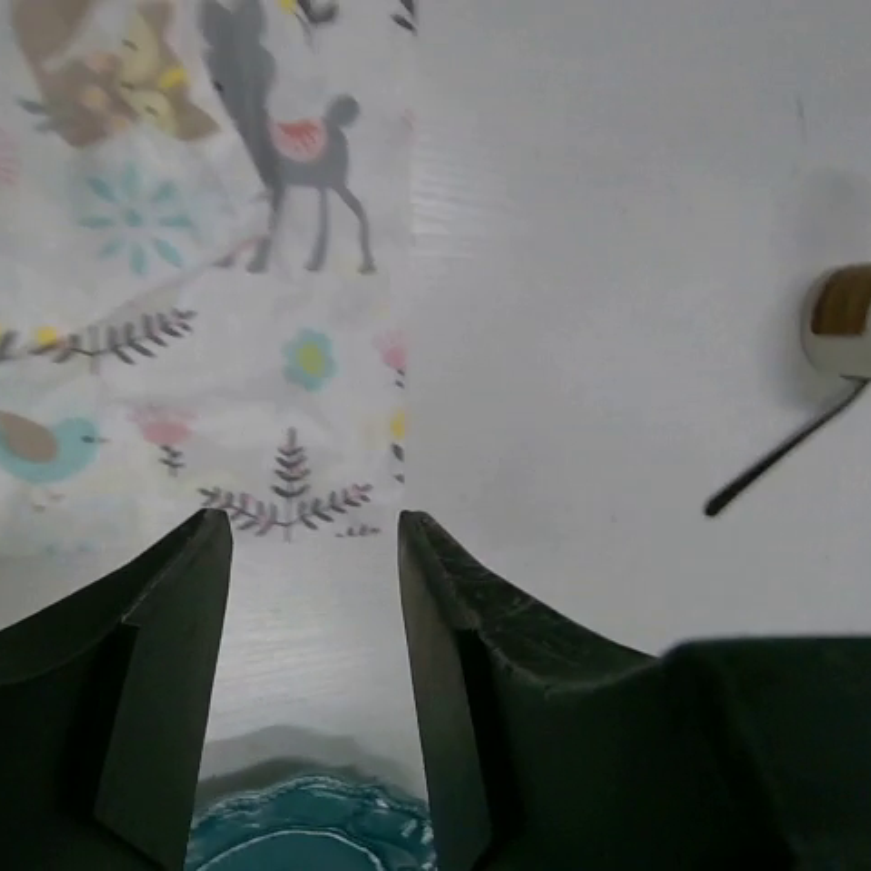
Input: I need the distance from the fingertips to the teal plate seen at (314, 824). Tell me briefly.
Output: It measures 24 cm.
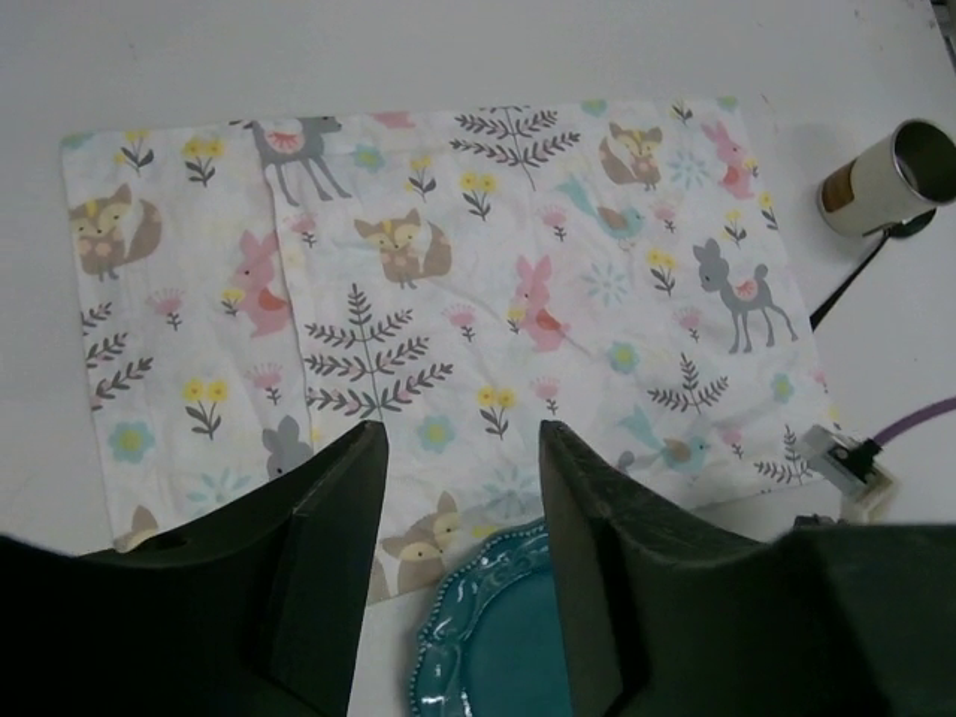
Input: I need the distance from the fingertips to the teal plate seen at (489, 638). Tell me briefly.
Output: It measures 29 cm.
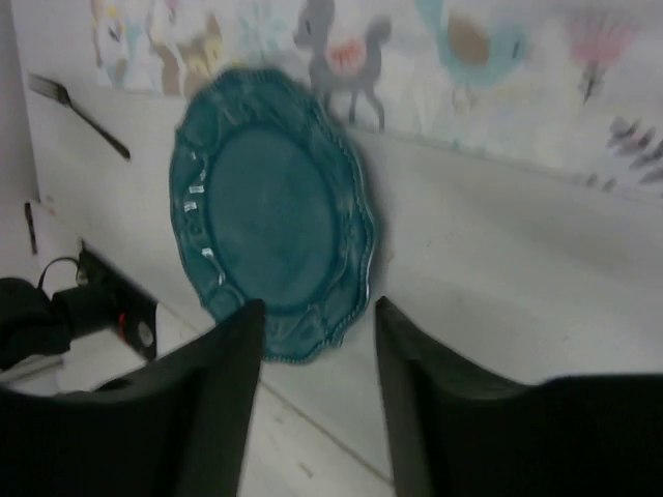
Input: I need the distance from the fingertips to the plate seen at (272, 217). Tell me briefly.
Output: It measures 15 cm.
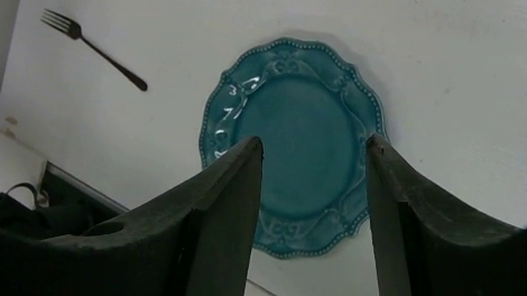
Input: I need the distance from the fingertips to the teal plate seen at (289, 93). Tell me briefly.
Output: It measures 28 cm.
